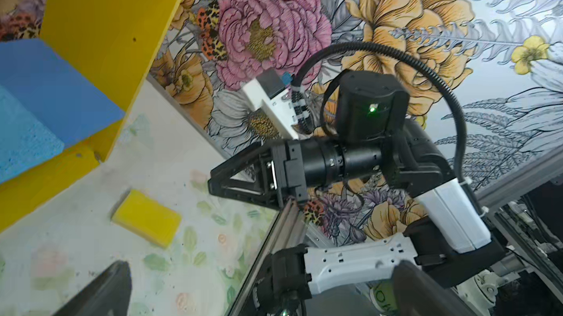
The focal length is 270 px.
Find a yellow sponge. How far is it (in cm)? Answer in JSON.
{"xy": [151, 220], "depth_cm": 52.4}
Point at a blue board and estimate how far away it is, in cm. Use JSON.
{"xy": [21, 65], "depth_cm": 42.0}
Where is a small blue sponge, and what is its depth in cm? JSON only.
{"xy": [13, 142], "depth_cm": 33.3}
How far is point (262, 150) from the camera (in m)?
0.280
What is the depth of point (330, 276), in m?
0.471
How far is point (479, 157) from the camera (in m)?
0.625
